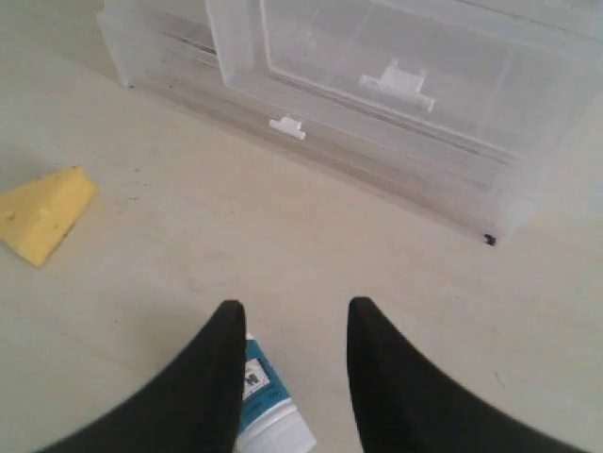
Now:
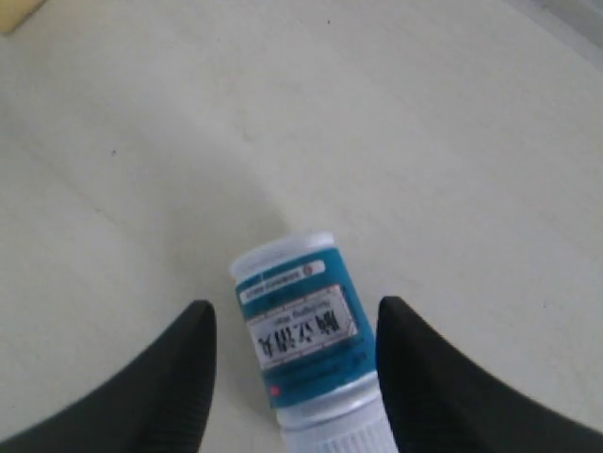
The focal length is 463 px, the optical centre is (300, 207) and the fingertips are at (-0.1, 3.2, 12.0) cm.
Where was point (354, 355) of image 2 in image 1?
[270, 393]
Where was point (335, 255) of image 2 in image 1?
[252, 343]
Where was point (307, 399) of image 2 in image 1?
[248, 424]
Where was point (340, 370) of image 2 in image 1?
[263, 403]
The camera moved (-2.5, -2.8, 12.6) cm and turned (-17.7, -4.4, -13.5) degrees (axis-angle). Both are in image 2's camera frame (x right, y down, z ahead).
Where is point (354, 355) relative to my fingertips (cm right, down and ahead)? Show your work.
In image 1: (270, 393)
Lens distortion: small
With the camera's turn undone = (270, 393) rotated by (17.7, 4.4, 13.5) degrees = (283, 235)
Shift in y = 235 − 355 = -120 px
Pixels from centre = 235 − 207 = 28 px
Depth = (focal length × move down − pixels from centre × move ahead) / shift = (463 × (-2.8) − 28 × 12.6) / (-120) = (-1296.4 − 352.8) / (-120) = -1649.2 / (-120) = 13.7 cm
Right of the camera = (x − centre x) × depth / focal length = (354 − 300) × 13.7 / 463 = 1.6 cm
Down from the camera = (y − centre y) × depth / focal length = (355 − 207) × 13.7 / 463 = 4.4 cm
Offset = (right, down, depth) − fingertips = (1.6, 4.4, 13.7) − (-0.1, 3.2, 12.0) = (1.7, 1.2, 1.7) cm
Is that point where the fingertips would close? maybe
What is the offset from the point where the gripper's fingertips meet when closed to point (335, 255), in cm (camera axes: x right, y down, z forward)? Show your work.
In image 1: (252, 343)
Lens distortion: small
With the camera's turn undone = (252, 343) rotated by (17.7, 4.4, 13.5) degrees = (276, 187)
Shift in y = 187 − 255 = -68 px
Pixels from centre = 187 − 207 = -20 px
Depth = (focal length × move down − pixels from centre × move ahead) / shift = (463 × (-2.8) − (-20) × 12.6) / (-68) = (-1296.4 − (-252)) / (-68) = -1044.4 / (-68) = 15.4 cm
Right of the camera = (x − centre x) × depth / focal length = (335 − 300) × 15.4 / 463 = 1.2 cm
Down from the camera = (y − centre y) × depth / focal length = (255 − 207) × 15.4 / 463 = 1.6 cm
Offset = (right, down, depth) − fingertips = (1.2, 1.6, 15.4) − (-0.1, 3.2, 12.0) = (1.3, -1.6, 3.4) cm
Is that point where the fingertips would close? no
